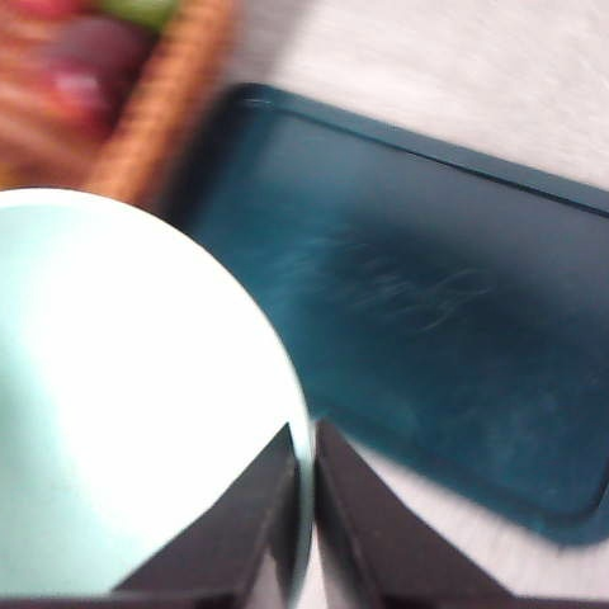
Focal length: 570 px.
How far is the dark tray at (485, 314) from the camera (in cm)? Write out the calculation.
Real size ≈ 15.6 cm
Edge pixels: (362, 439), (477, 153)
Apparent size = sqrt((477 - 362)^2 + (439 - 153)^2) = 308 px
Distance from the camera = focal length * real size / apparent size = 570 * 15.6 / 308 = 28.9 cm
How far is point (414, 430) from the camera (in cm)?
27.6
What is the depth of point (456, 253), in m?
0.289
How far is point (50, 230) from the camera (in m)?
0.118
